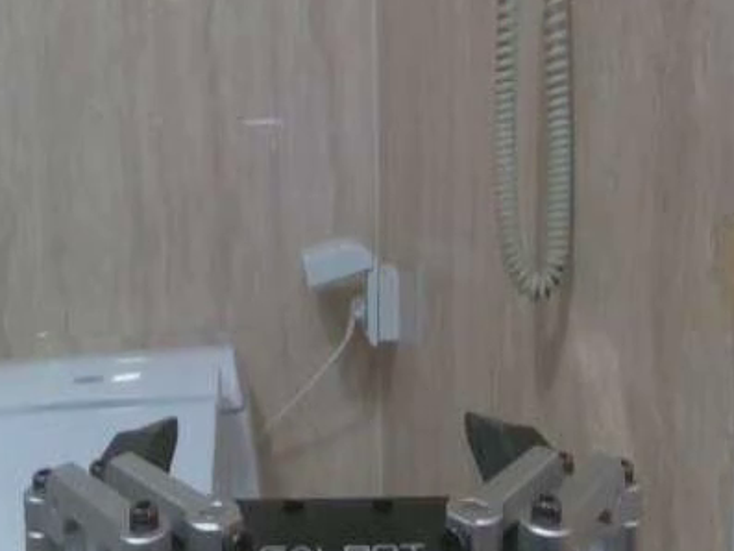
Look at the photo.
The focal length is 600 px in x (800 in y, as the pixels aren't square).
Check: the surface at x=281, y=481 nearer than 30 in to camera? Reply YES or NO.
NO
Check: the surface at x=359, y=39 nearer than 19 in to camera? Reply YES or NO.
NO
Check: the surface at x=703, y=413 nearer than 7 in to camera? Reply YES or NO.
NO
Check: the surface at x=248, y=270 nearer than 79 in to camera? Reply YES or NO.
YES
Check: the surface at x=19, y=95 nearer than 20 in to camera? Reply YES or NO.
NO
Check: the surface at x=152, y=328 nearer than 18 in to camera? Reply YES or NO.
NO
